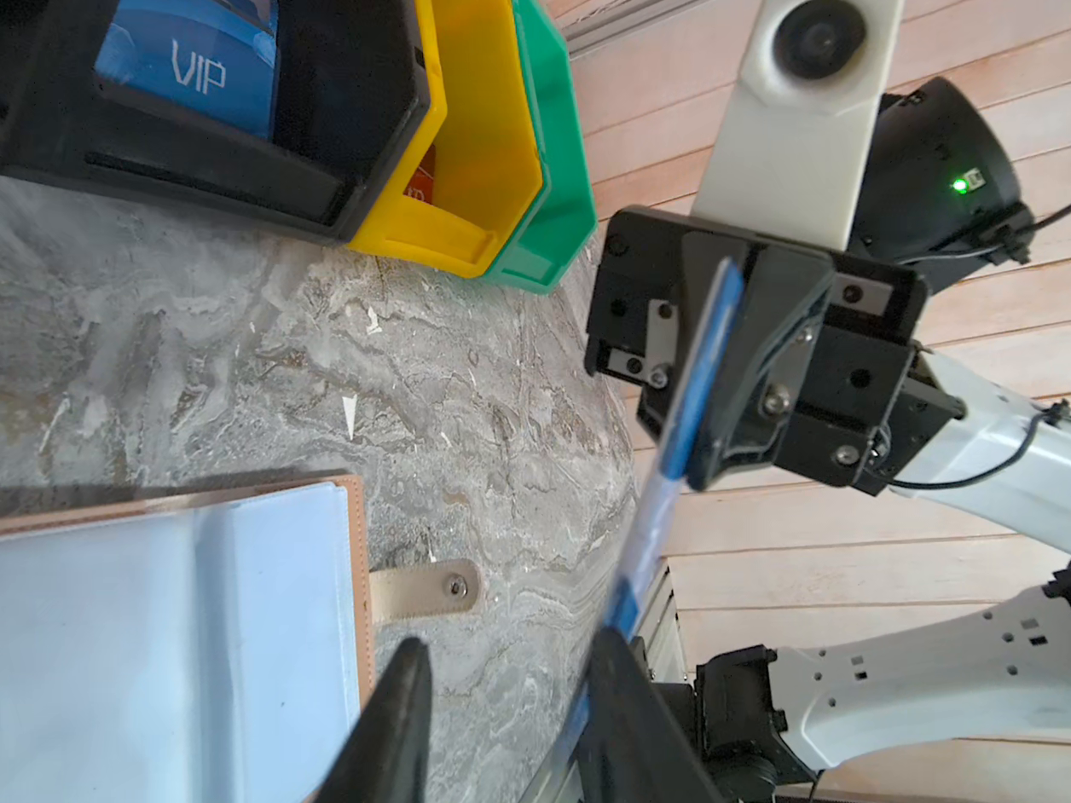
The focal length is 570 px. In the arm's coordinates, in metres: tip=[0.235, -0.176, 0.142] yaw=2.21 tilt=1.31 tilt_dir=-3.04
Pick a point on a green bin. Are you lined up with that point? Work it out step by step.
Green bin: pixel (534, 260)
Where the gripper would land, going straight down: (81, 677)
Gap right in the image ≈ 0.209 m
Gap up in the image ≈ 0.242 m
Image right, in the arm's axes = (cos(yaw), sin(yaw)) = (cos(2.21), sin(2.21)) = (-0.597, 0.803)
Image up, in the arm's axes = (-sin(yaw), cos(yaw)) = (-0.803, -0.597)
Move = gap right × image right + gap up × image up = 0.209 × (-0.597, 0.803) + 0.242 × (-0.803, -0.597) = (-0.319, 0.023) m
New position = tip + move = (0.235, -0.176) + (-0.319, 0.023) = (-0.084, -0.153) m
Distance to move = √((-0.319)² + 0.023²) = 0.320 m
Lined up (within 0.02 m)? 0.320 ≥ 0.02, so no
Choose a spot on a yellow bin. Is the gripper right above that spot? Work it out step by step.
Yellow bin: pixel (454, 231)
Where the gripper would land, going straight down: (81, 677)
Gap right in the image ≈ 0.103 m
Gap up in the image ≈ 0.191 m
Image right, in the arm's axes = (cos(yaw), sin(yaw)) = (cos(2.21), sin(2.21)) = (-0.597, 0.803)
Image up, in the arm's axes = (-sin(yaw), cos(yaw)) = (-0.803, -0.597)
Move = gap right × image right + gap up × image up = 0.103 × (-0.597, 0.803) + 0.191 × (-0.803, -0.597) = (-0.215, -0.031) m
New position = tip + move = (0.235, -0.176) + (-0.215, -0.031) = (0.020, -0.207) m
Distance to move = √((-0.215)² + (-0.031)²) = 0.217 m
Lined up (within 0.02 m)? 0.217 ≥ 0.02, so no
